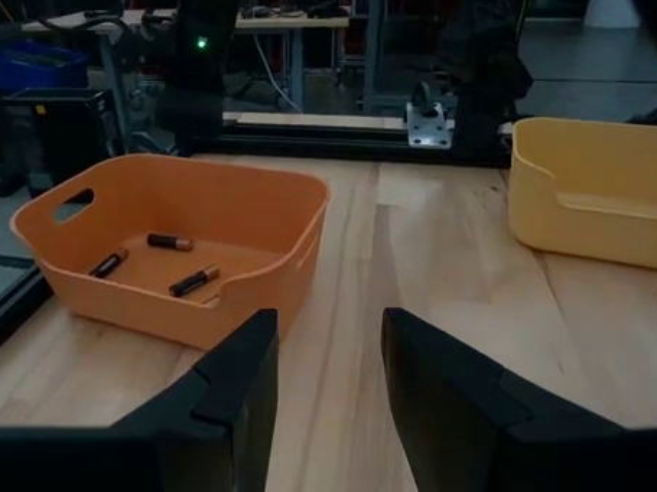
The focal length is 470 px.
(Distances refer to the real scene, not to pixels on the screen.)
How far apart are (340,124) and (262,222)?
35.1 centimetres

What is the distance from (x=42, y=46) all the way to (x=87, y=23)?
0.848m

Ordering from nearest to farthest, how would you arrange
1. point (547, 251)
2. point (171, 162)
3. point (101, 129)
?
point (171, 162), point (547, 251), point (101, 129)

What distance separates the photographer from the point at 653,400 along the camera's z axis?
290mm

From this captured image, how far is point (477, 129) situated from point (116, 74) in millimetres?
3005

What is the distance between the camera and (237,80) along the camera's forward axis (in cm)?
328.8

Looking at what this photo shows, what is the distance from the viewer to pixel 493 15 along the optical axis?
499 millimetres

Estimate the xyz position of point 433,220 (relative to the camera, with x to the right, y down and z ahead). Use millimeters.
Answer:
(101, -25, 471)

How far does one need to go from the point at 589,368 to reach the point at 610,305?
0.077 meters

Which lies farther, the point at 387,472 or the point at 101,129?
the point at 101,129

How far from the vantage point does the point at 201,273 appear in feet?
1.207

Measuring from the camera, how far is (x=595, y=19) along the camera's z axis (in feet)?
16.117

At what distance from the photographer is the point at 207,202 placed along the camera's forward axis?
1.271ft

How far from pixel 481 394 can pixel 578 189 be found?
507mm

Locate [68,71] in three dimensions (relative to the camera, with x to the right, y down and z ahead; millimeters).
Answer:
(-1686, -1135, 2870)

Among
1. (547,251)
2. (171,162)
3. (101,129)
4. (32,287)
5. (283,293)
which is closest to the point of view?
(283,293)

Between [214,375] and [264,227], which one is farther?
[264,227]

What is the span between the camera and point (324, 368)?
30.0cm

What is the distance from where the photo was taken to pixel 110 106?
2268mm

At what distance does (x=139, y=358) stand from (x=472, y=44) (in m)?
0.447

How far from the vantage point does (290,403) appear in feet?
0.903

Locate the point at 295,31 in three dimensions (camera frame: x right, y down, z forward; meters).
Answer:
(-0.200, -1.254, 2.718)

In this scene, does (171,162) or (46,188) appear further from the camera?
(46,188)
